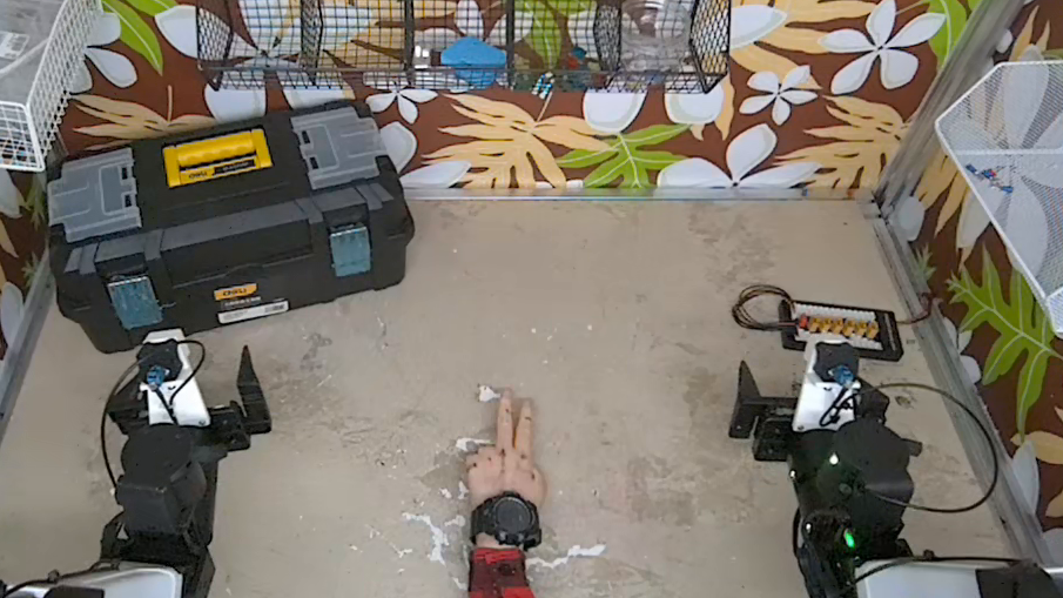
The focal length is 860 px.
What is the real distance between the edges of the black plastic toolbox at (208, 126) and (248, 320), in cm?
24.1
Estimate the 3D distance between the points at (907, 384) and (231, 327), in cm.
83.1
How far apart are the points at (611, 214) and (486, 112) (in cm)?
23.1
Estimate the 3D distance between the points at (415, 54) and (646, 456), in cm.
52.6
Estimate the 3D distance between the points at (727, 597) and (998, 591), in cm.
42.1
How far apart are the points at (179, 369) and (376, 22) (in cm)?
49.3
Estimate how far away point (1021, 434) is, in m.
1.003
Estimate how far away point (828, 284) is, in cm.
115.1
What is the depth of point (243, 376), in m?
0.824
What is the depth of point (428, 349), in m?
1.073
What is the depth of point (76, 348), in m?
1.057
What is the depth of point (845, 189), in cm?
128.1
